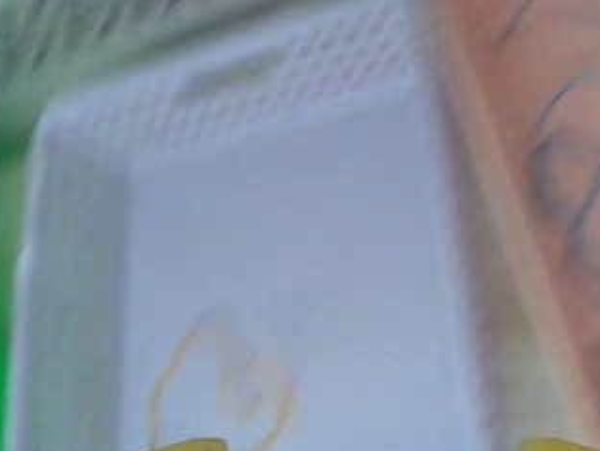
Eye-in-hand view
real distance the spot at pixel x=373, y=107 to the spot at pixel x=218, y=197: 12 cm
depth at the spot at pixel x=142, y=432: 48 cm
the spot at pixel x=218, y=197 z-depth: 51 cm
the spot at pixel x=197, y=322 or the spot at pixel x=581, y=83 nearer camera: the spot at pixel x=581, y=83
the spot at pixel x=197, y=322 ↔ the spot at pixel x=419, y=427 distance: 16 cm
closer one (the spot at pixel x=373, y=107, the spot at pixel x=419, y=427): the spot at pixel x=419, y=427
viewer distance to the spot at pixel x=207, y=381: 47 cm
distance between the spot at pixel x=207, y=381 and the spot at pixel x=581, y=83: 28 cm
